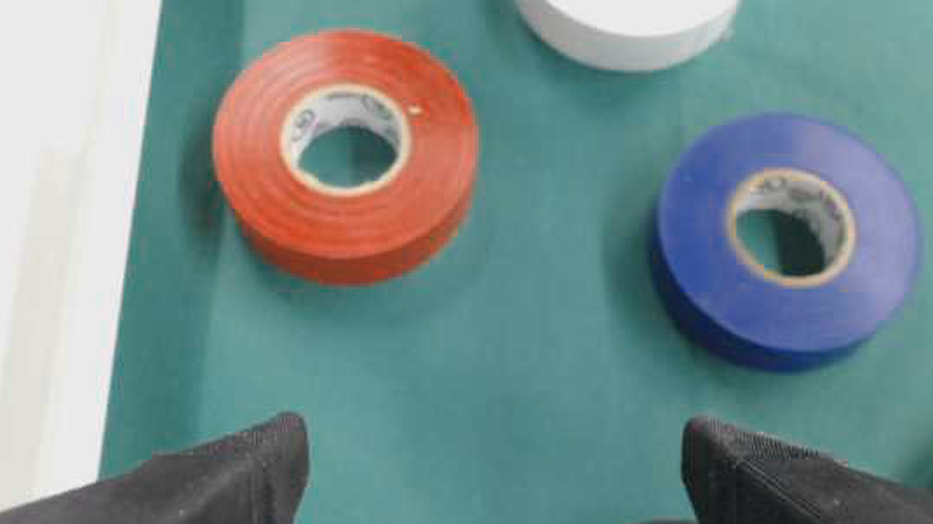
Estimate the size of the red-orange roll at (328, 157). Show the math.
Physical span ≈ 7.2 cm
Edge pixels: (214, 157), (476, 157)
Apparent span = 476 - 214 = 262 px
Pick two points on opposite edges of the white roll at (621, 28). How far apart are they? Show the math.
Physical span ≈ 6.0 cm
Edge pixels: (533, 28), (726, 28)
Apparent span = 726 - 533 = 193 px
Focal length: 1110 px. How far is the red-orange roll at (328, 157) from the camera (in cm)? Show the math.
Distance = focal length · physical span / apparent span = 1110 · 7.2 / 262 = 30.5 cm
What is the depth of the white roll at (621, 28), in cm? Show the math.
Distance = focal length · physical span / apparent span = 1110 · 6.0 / 193 = 34.5 cm
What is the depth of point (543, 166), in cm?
33.4
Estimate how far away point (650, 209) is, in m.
0.331
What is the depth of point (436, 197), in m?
0.306
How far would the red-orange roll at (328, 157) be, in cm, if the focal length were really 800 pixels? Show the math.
Distance = focal length · physical span / apparent span = 800 · 7.2 / 262 = 22.0 cm
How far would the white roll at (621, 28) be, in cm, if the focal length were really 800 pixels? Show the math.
Distance = focal length · physical span / apparent span = 800 · 6.0 / 193 = 24.9 cm
